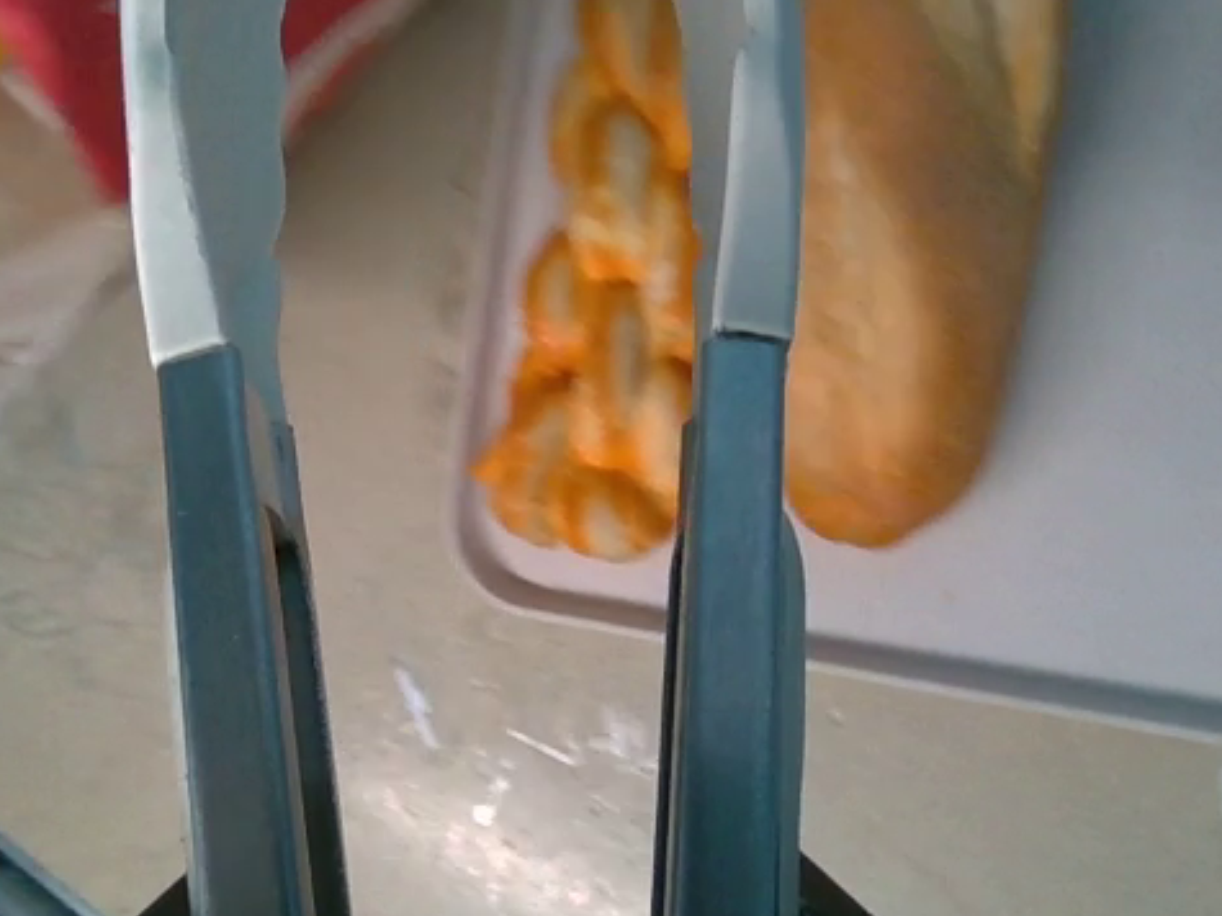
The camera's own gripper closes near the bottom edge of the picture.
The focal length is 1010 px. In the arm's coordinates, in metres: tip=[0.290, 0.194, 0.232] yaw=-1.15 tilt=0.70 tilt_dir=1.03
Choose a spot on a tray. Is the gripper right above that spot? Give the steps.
Tray: pixel (1117, 575)
Going straight down, the gripper lands at: (502, 885)
Error right in the picture ≈ 0.071 m
Error up in the picture ≈ 0.034 m
Picture right, in the arm's axes = (cos(yaw), sin(yaw)) = (cos(-1.15), sin(-1.15)) = (0.408, -0.913)
Picture up, in the arm's axes = (-sin(yaw), cos(yaw)) = (0.913, 0.408)
Move = error right × picture right + error up × picture up = 0.071 × (0.408, -0.913) + 0.034 × (0.913, 0.408) = (0.060, -0.051) m
New position = tip + move = (0.290, 0.194) + (0.060, -0.051) = (0.350, 0.143) m
Distance to move = √(0.060² + (-0.051)²) = 0.079 m
Lined up (within 0.02 m)? 0.079 ≥ 0.02, so no
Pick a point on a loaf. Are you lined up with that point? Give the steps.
Loaf: pixel (935, 27)
Going straight down, the gripper lands at: (502, 885)
Error right in the picture ≈ 0.036 m
Error up in the picture ≈ 0.168 m
Picture right, in the arm's axes = (cos(yaw), sin(yaw)) = (cos(-1.15), sin(-1.15)) = (0.408, -0.913)
Picture up, in the arm's axes = (-sin(yaw), cos(yaw)) = (0.913, 0.408)
Move = error right × picture right + error up × picture up = 0.036 × (0.408, -0.913) + 0.168 × (0.913, 0.408) = (0.168, 0.036) m
New position = tip + move = (0.290, 0.194) + (0.168, 0.036) = (0.458, 0.230) m
Distance to move = √(0.168² + 0.036²) = 0.172 m
Lined up (within 0.02 m)? 0.172 ≥ 0.02, so no
